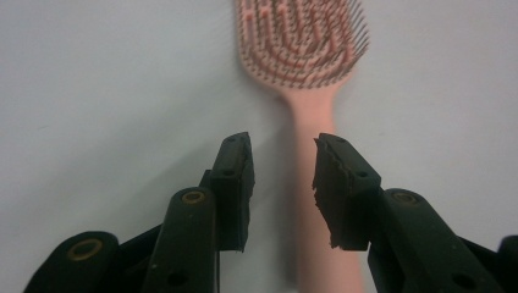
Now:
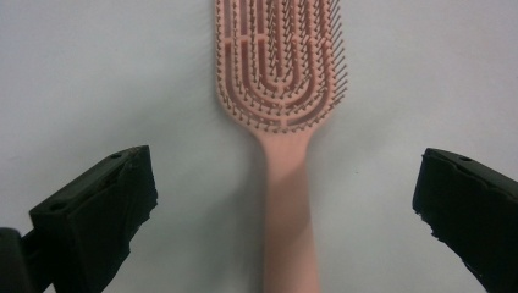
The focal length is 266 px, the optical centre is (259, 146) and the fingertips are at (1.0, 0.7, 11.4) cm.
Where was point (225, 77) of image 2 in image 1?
[248, 45]
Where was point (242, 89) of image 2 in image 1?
[265, 54]
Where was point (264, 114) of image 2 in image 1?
[288, 73]
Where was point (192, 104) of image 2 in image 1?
[216, 72]
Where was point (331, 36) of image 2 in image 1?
[346, 5]
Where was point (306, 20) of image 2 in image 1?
out of view
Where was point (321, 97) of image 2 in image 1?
[342, 55]
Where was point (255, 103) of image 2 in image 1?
[279, 64]
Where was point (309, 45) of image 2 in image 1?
[327, 12]
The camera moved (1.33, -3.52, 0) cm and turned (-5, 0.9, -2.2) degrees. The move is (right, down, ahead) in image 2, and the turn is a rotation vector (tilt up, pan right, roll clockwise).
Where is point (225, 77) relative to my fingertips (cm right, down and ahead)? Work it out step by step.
Match in image 1: (248, 45)
Lens distortion: small
Corrected for the turn = (248, 45) rotated by (5, -0.9, 2.2) degrees = (248, 17)
Disparity in y = 17 - 77 = -60 px
Pixels from centre = 17 - 146 = -129 px
Depth = (focal length * move down - pixels from centre * move ahead) / disparity = (266 * (-3.52) - (-129) * 0) / (-60) = (-936.32 - 0) / (-60) = -936.32 / (-60) = 15.6 cm
Right of the camera = (x - centre x) * depth / focal length = (225 - 259) * 15.6 / 266 = -2.0 cm
Down from the camera = (y - centre y) * depth / focal length = (77 - 146) * 15.6 / 266 = -4.0 cm
Offset = (right, down, depth) - fingertips = (-2.0, -4.0, 15.6) - (1.0, 0.7, 11.4) = (-3.0, -4.7, 4.2) cm
Between the fingers? no
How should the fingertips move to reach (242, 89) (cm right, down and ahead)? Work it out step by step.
Match in image 1: (265, 54)
Lens distortion: small
Corrected for the turn = (265, 54) rotated by (5, -0.9, 2.2) degrees = (265, 27)
Disparity in y = 27 - 89 = -62 px
Pixels from centre = 27 - 146 = -119 px
Depth = (focal length * move down - pixels from centre * move ahead) / disparity = (266 * (-3.52) - (-119) * 0) / (-62) = (-936.32 - 0) / (-62) = -936.32 / (-62) = 15.1 cm
Right of the camera = (x - centre x) * depth / focal length = (242 - 259) * 15.1 / 266 = -1.0 cm
Down from the camera = (y - centre y) * depth / focal length = (89 - 146) * 15.1 / 266 = -3.2 cm
Offset = (right, down, depth) - fingertips = (-1.0, -3.2, 15.1) - (1.0, 0.7, 11.4) = (-2.0, -3.9, 3.7) cm
Between the fingers? no
